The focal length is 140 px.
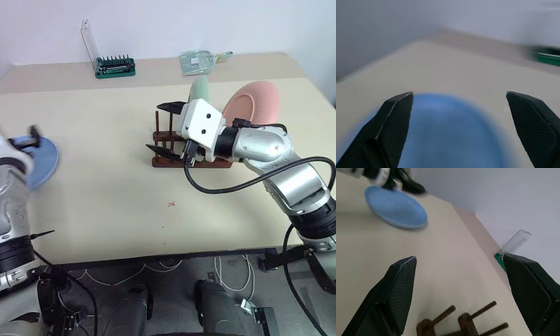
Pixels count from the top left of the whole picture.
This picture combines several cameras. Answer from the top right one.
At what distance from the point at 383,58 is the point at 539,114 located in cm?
39.1

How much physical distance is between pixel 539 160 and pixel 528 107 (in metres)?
0.03

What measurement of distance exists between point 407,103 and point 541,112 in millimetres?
74

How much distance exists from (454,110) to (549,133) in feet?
0.55

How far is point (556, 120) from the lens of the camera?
0.205 feet

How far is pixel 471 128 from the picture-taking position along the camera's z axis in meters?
0.20

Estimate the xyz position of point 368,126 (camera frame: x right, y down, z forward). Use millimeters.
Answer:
(-35, 19, 61)

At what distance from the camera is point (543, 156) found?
6.3 cm

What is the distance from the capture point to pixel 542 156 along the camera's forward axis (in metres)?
0.06

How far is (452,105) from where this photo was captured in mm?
228

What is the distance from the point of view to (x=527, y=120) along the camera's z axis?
0.07m

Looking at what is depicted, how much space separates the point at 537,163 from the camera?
67 millimetres

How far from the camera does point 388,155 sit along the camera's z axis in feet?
0.20

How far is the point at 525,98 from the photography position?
3.11 inches

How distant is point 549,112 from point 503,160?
0.12m

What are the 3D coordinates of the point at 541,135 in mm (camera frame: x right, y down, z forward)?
(44, 24, 64)

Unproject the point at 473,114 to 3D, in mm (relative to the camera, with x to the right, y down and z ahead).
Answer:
(39, 46, 213)
